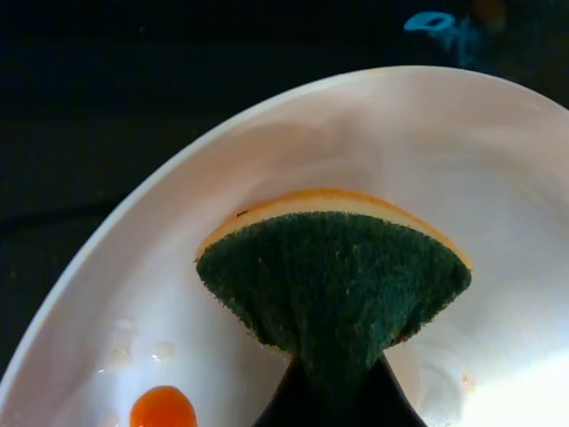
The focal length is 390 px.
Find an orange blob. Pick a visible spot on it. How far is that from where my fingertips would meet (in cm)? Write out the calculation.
Where the fingertips would meet: at (339, 350), depth ~ 9.5 cm
Orange blob: at (158, 407), depth ~ 8.9 cm
Ahead = object depth - fingertip depth = 8.9 - 9.5 = -0.6 cm
Right of the fingertips ~ -4.2 cm
Down from the fingertips ~ 1.1 cm
Straight-line distance = sqrt(ahead**2 + right**2 + down**2) = sqrt((-0.6)**2 + (-4.2)**2 + 1.1**2) = 4.4 cm
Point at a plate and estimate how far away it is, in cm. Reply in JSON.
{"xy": [531, 239], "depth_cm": 11.7}
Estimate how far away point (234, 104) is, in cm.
9.6
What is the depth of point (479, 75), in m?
0.095
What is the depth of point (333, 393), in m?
0.064
